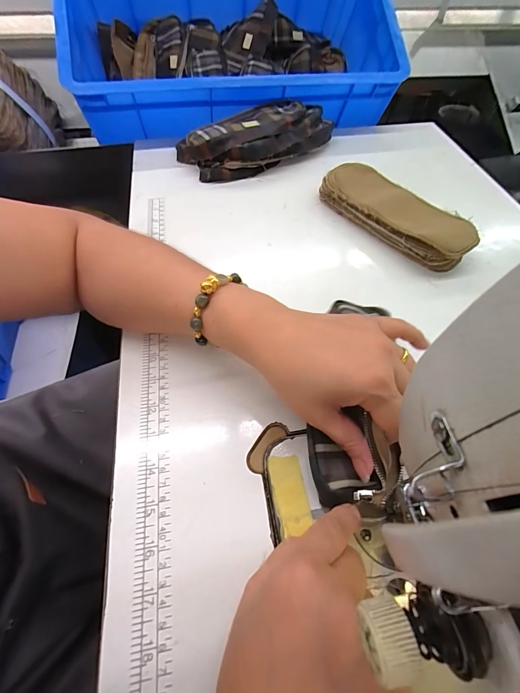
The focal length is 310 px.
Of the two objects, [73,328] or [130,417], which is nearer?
[130,417]

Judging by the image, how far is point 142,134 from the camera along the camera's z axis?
508mm

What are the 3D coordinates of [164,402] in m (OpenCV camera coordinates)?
(-0.083, 0.048, 0.268)

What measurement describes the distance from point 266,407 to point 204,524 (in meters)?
0.098

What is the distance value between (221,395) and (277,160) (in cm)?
37.8

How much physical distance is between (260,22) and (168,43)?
180mm

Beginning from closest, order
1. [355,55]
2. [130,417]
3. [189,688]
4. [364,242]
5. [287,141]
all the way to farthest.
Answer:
1. [189,688]
2. [130,417]
3. [364,242]
4. [287,141]
5. [355,55]

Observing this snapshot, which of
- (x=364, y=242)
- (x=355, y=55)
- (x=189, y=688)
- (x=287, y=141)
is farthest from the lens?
(x=355, y=55)

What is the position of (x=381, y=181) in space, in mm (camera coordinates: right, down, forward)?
(160, -217, 408)

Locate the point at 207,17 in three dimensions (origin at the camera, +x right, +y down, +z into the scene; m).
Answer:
(-0.106, -0.666, 0.628)

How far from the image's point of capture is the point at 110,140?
1.680 feet

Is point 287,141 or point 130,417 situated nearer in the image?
point 130,417

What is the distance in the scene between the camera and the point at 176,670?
0.585 ft

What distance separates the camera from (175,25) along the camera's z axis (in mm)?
576

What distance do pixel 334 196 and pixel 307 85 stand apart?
0.720 ft

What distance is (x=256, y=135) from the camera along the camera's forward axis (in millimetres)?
432

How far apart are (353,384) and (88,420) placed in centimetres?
36.2

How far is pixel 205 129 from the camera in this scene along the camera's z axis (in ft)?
1.427

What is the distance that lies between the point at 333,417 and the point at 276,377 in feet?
0.162

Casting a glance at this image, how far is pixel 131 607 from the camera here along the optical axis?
19.3 cm

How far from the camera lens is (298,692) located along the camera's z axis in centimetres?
12.5

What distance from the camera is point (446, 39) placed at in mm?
781

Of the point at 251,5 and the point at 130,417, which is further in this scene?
the point at 251,5
